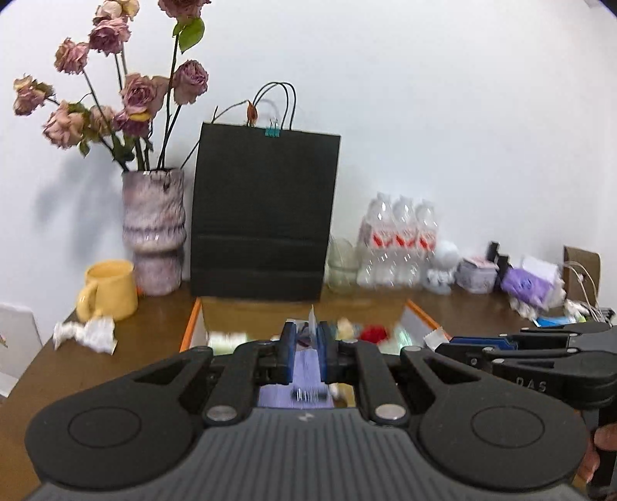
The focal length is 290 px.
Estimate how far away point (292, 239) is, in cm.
53.0
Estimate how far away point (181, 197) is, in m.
0.501
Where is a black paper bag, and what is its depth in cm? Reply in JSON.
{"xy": [266, 216], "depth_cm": 51.0}
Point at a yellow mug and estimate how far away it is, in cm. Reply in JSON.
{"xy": [110, 289], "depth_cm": 39.1}
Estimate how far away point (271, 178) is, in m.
0.494
